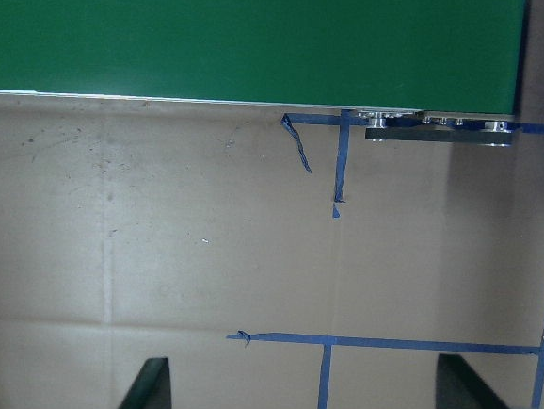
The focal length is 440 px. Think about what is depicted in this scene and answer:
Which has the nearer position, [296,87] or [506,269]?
[296,87]

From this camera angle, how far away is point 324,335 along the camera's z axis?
48.4 cm

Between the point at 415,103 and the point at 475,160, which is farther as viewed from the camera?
the point at 475,160

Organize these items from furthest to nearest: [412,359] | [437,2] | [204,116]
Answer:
[412,359], [204,116], [437,2]

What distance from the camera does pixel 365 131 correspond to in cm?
45.2

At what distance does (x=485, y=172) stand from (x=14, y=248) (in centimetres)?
51.0

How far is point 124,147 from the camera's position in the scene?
0.46 meters

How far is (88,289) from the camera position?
0.48 m

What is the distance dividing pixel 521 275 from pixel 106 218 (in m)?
0.45

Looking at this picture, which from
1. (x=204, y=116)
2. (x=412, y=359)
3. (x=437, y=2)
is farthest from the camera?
(x=412, y=359)

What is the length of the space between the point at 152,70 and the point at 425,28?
236 mm

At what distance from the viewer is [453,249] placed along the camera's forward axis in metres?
0.47

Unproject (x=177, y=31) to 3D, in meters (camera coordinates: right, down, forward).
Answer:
(-0.081, -0.148, 0.375)

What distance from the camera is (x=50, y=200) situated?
468 millimetres

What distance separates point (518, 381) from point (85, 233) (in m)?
0.51

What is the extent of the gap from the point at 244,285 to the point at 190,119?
18.6cm

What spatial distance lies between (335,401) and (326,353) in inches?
2.33

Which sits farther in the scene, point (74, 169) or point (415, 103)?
point (74, 169)

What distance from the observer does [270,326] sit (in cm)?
48.4

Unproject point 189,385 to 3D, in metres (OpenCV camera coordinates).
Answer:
(-0.094, 0.206, 0.496)

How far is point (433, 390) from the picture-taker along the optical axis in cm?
49.1

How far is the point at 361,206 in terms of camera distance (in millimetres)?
464

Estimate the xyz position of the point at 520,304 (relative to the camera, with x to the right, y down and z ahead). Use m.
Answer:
(0.269, 0.109, 0.476)
